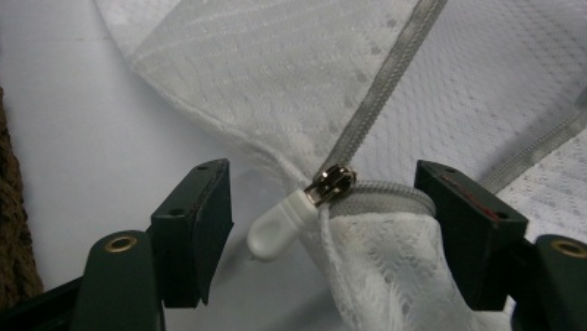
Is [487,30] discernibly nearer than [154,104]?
No

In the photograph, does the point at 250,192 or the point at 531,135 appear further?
the point at 531,135

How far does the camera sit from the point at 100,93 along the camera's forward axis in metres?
0.15

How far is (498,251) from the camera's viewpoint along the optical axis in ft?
0.20

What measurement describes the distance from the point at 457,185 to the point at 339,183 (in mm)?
32

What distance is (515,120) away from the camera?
0.15m

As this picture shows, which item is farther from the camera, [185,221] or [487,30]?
[487,30]

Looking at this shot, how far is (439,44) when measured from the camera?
182mm

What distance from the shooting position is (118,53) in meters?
0.17

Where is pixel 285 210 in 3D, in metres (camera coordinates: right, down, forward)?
(-0.002, 0.009, 0.067)

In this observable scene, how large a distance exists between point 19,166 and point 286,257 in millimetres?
113

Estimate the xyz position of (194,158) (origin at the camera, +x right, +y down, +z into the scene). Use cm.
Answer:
(-4.1, -0.3, 13.1)

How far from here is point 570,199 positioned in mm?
126

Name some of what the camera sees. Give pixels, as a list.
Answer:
- white mesh laundry bag (273,84)

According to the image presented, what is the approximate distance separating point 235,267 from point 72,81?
127mm

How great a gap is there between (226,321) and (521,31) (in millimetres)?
229

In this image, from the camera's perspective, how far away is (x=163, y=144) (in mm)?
135

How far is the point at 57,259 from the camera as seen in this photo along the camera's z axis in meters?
0.11
